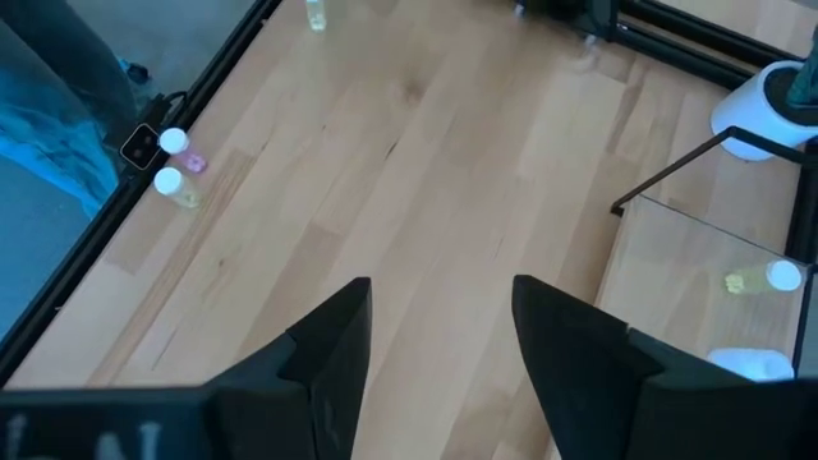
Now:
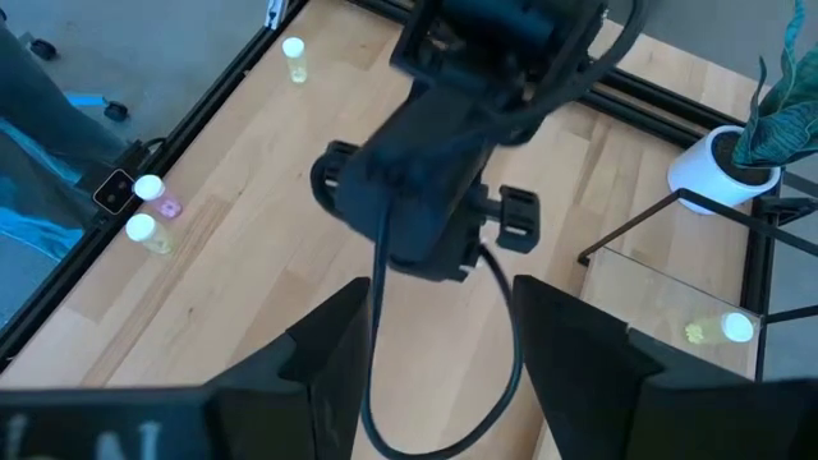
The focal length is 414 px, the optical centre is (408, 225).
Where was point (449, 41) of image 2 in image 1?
moved
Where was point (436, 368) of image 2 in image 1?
[464, 318]
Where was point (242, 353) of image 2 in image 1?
[272, 303]
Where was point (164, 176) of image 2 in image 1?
[188, 130]
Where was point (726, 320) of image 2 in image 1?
[772, 268]
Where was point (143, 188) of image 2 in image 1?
[168, 141]
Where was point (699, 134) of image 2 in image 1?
[750, 73]
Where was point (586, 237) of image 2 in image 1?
[620, 186]
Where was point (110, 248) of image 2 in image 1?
[141, 202]
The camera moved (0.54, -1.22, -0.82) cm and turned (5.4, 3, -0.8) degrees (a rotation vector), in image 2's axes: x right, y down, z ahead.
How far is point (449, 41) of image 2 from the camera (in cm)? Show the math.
In image 1: it moved, so can't triangulate
Estimated depth ~ 20.6 cm
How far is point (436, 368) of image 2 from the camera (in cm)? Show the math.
In image 1: (464, 318)
Lens distortion: small
Without the rotation = (464, 318) rotated by (-5.4, -3, 0.8) degrees = (442, 360)
Shift in y = 360 - 368 = -8 px, too small to triangulate
Estimated depth ~ 45.0 cm
